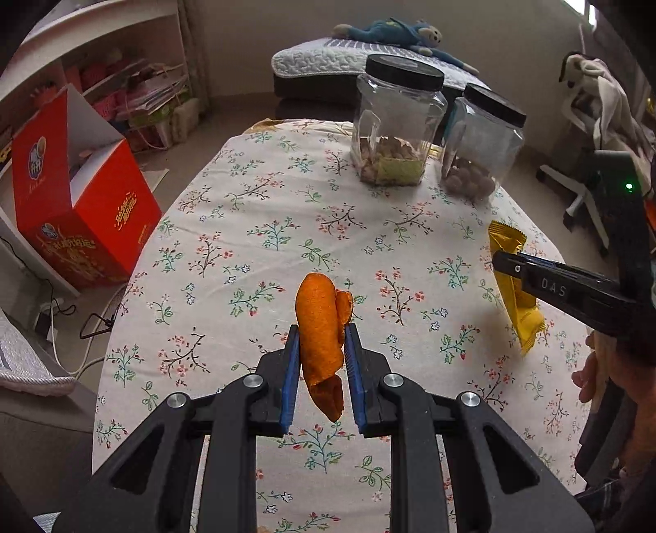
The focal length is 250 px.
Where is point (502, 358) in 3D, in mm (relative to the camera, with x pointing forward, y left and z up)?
(199, -182, -88)

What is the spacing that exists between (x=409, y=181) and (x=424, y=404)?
313 mm

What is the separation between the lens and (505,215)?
0.307 m

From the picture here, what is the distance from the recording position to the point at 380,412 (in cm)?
6.7

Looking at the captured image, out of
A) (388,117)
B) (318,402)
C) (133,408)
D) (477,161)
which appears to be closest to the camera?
(318,402)

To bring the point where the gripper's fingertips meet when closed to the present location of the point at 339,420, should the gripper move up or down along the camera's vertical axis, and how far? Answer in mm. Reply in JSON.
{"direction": "down", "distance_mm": 83}

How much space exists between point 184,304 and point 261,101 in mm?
1174

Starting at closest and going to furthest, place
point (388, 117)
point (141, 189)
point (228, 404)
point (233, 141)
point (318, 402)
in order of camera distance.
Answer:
point (228, 404) < point (318, 402) < point (388, 117) < point (233, 141) < point (141, 189)

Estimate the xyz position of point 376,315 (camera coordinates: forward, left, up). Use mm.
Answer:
(225, -49, -40)

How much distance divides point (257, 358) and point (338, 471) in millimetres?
116

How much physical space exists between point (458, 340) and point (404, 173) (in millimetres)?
219

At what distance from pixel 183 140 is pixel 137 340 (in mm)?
1044

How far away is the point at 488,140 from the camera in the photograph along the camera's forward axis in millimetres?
235

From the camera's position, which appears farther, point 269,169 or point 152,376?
point 269,169

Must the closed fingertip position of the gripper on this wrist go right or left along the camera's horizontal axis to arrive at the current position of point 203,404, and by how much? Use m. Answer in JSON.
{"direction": "left", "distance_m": 0.040}

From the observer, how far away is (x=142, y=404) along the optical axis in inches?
6.51

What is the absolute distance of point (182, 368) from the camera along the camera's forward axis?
190 millimetres

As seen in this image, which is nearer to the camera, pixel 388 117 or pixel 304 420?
pixel 304 420

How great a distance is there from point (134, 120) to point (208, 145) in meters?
0.372

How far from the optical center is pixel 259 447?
16.0 centimetres

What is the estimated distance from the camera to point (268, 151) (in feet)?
1.156

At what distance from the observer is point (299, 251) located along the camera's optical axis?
25.8 cm

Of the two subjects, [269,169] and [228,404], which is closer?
[228,404]

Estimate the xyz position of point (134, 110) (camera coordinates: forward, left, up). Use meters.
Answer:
(0.614, 0.723, 0.616)

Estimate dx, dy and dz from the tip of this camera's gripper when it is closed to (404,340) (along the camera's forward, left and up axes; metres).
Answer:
(0.082, -0.073, -0.027)

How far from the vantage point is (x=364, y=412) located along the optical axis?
6.8 cm

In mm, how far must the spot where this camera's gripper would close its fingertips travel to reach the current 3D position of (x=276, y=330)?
95
